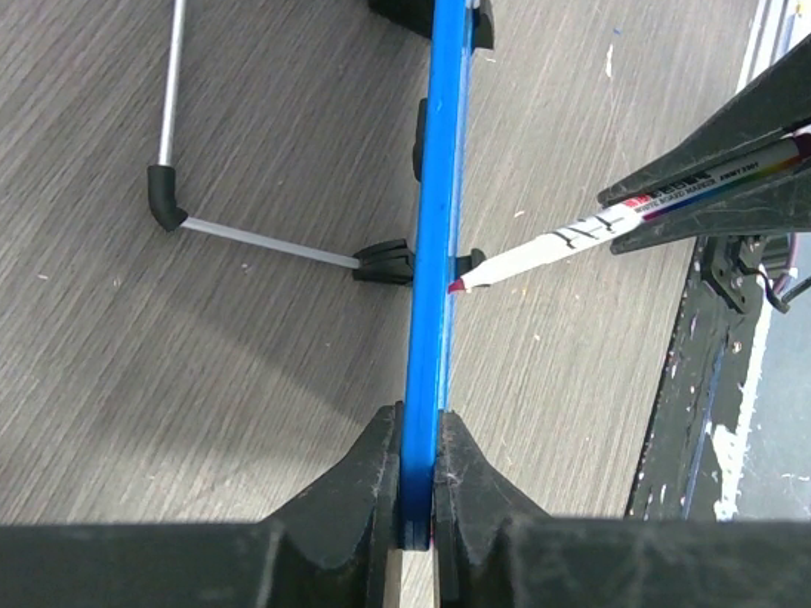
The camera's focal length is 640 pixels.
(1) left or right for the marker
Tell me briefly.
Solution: Looks like right.
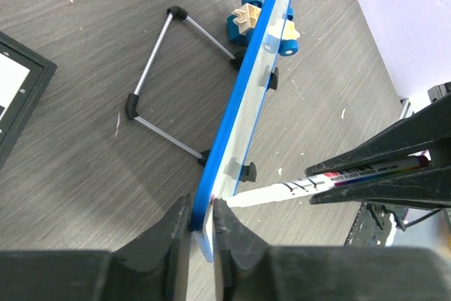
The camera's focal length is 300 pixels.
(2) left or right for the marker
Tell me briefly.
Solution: Looks like right.
